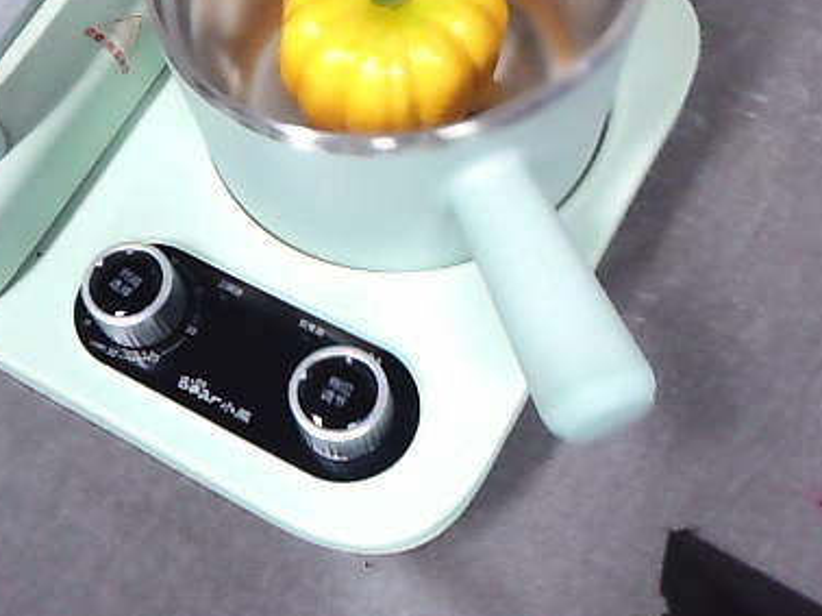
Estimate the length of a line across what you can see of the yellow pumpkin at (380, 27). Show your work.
True span ≈ 7.4 cm
Edge pixels: (283, 27), (505, 27)
Span in the image = 505 - 283 = 222 px
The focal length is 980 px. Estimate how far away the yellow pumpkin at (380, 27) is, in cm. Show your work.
Distance = focal length · true span / span in the image = 980 · 7.4 / 222 = 32.7 cm
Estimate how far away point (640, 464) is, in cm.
36.6
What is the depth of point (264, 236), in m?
0.362
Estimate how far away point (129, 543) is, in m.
0.381
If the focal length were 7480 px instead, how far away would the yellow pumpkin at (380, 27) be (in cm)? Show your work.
Distance = focal length · true span / span in the image = 7480 · 7.4 / 222 = 249.3 cm
